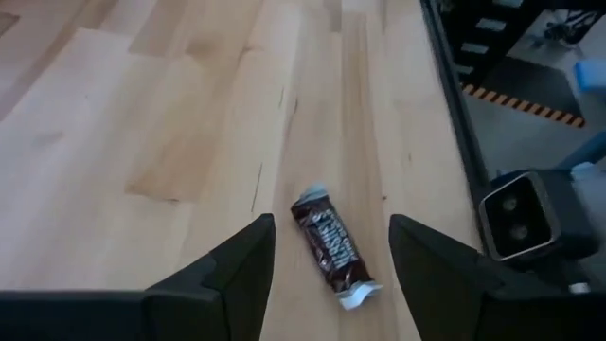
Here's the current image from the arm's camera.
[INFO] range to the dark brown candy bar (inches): 6.7
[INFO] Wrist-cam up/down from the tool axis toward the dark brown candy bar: down
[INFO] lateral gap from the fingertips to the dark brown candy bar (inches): right: 0.3
